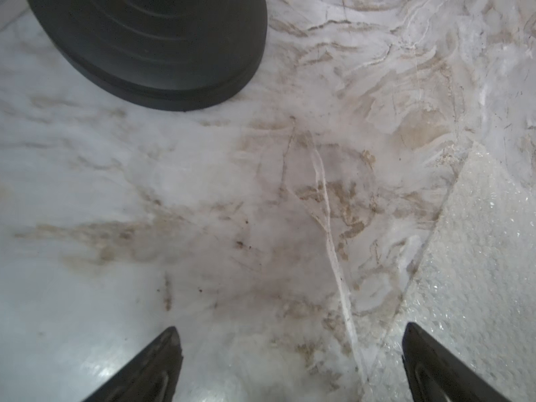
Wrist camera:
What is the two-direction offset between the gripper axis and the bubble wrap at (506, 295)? 188mm to the right, 62mm down
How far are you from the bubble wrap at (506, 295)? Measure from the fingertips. 214mm
